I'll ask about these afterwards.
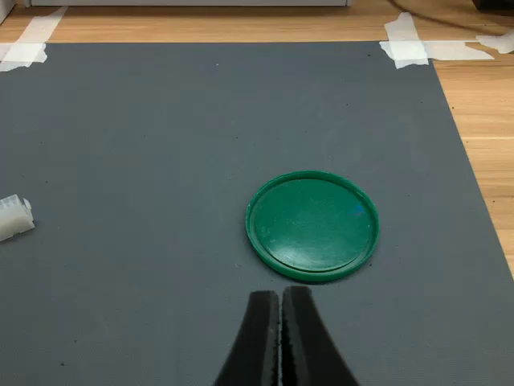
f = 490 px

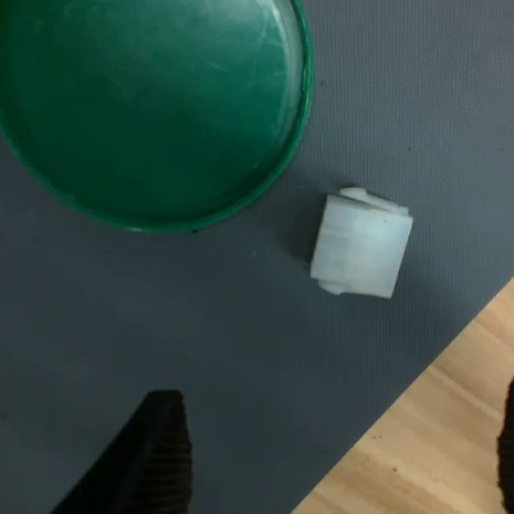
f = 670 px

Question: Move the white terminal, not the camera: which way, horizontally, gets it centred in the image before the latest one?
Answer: Right.

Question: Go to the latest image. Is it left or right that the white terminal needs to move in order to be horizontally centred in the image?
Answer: Left.

